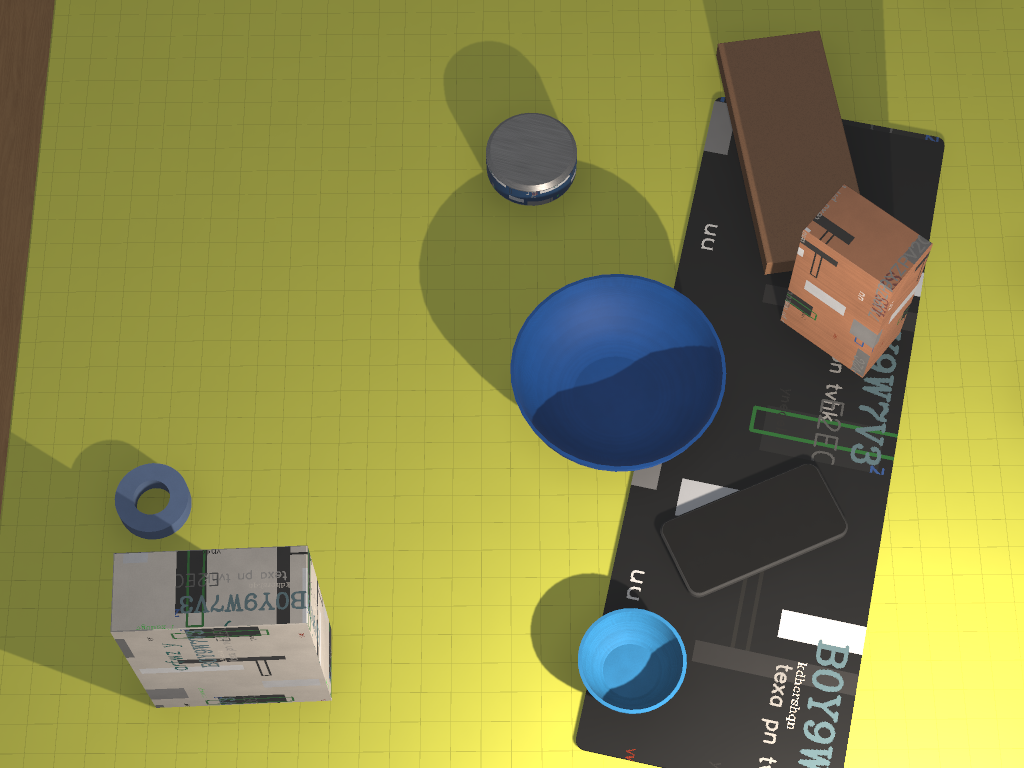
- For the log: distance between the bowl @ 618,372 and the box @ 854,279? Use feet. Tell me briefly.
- A string stretched from the bowl @ 618,372 to the box @ 854,279 would measure 0.8 feet.
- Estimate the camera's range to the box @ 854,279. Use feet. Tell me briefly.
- The range from the camera to the box @ 854,279 is 5.7 feet.
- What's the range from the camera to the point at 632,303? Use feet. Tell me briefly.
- In this image, the depth of the point at 632,303 is roughly 6.1 feet.
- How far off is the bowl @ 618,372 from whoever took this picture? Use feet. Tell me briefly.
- The estimated depth of the bowl @ 618,372 from the camera is 6.1 feet.
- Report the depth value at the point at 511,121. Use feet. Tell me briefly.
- Looking through the camera, the point at 511,121 is about 6.4 feet away.
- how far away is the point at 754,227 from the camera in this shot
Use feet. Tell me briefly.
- The distance between the lens and the point at 754,227 is 6.3 feet.
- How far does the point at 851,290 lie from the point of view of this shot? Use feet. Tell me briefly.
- The z-distance from the camera to the point at 851,290 is 5.8 feet.
